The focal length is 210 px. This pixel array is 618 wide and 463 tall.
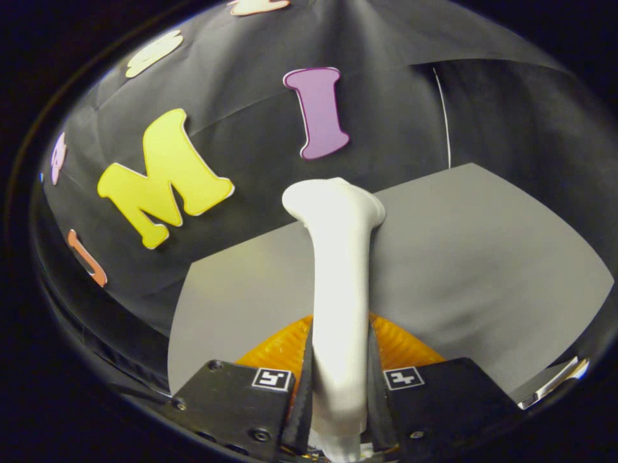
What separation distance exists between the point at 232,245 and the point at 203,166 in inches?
11.04

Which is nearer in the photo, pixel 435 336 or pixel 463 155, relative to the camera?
pixel 435 336

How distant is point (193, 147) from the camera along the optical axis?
1.323 ft

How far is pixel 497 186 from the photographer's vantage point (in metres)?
0.190

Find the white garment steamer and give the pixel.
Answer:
[337,257]

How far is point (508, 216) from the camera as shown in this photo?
0.149 meters

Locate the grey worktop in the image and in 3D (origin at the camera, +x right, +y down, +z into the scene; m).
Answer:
[472, 257], at (0.143, 0.027, 0.140)

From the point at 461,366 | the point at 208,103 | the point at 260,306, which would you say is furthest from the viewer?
the point at 208,103

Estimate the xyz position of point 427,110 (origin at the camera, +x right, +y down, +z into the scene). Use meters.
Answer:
(0.314, -0.400, 0.415)

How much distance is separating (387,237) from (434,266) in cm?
6.3

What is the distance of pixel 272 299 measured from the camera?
0.634 ft

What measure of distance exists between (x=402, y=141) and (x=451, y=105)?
0.681 ft

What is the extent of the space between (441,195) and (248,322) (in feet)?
0.920

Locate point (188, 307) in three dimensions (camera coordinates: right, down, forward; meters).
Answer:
(-0.172, 0.115, 0.231)

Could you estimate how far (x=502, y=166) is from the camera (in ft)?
0.984

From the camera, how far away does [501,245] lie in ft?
0.429

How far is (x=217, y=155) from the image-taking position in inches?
17.43

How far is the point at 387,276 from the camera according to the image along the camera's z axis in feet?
0.543

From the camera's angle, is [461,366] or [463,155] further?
[463,155]
